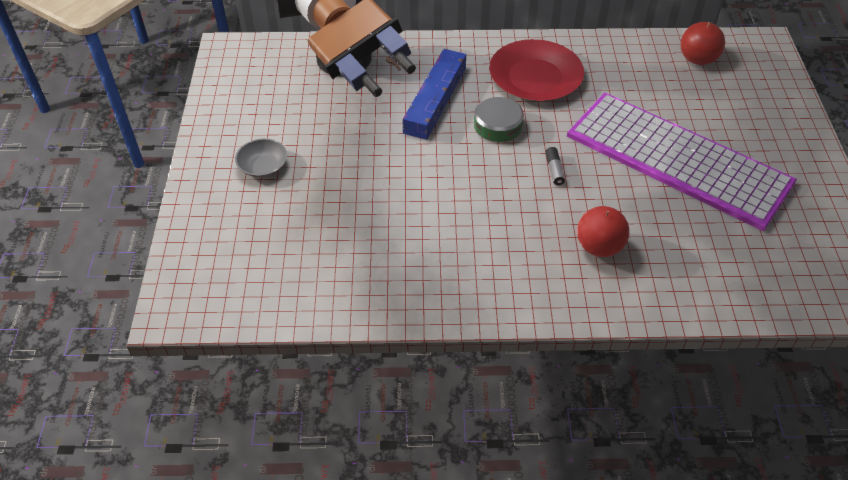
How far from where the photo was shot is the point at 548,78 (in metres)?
1.565

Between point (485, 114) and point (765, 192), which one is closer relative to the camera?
point (765, 192)

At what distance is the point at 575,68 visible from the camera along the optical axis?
5.134ft

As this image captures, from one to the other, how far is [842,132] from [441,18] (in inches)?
46.21

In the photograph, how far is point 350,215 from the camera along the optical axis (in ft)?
4.458

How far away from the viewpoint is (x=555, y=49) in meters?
1.599

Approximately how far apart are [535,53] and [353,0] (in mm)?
360

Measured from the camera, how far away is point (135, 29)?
8.686ft

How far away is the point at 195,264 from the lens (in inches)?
51.04

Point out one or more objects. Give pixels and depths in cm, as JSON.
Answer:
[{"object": "can", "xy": [498, 119], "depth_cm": 144.9}, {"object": "keyboard", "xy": [684, 160], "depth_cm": 141.2}]

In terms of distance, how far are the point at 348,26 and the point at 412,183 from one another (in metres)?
0.359

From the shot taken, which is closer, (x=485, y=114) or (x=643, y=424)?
(x=485, y=114)

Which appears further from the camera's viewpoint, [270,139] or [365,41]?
[270,139]

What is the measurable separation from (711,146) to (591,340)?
447mm

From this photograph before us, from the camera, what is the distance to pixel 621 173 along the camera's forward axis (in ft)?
4.648

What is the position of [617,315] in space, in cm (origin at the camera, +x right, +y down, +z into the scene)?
(28.1, 11.0, 123.6)

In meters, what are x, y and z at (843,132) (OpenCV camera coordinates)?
(1.158, -0.297, 2.348)

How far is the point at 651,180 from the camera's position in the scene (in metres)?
1.406
